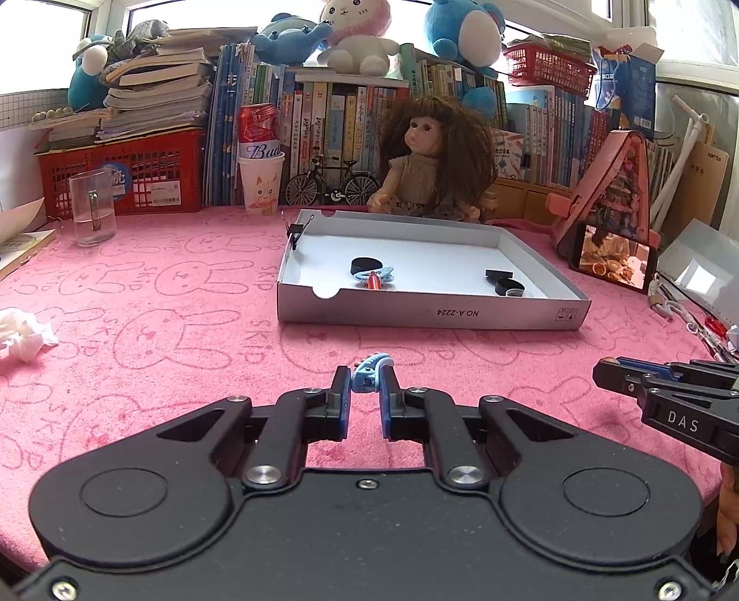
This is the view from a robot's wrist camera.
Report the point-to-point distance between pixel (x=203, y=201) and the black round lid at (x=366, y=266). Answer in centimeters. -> ~39 centimeters
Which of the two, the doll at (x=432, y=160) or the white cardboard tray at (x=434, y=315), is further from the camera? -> the doll
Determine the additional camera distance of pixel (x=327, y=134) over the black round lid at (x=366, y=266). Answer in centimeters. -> ~23 centimeters
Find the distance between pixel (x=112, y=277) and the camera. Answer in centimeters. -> ~31 centimeters
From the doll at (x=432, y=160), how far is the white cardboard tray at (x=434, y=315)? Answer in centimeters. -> ~33 centimeters
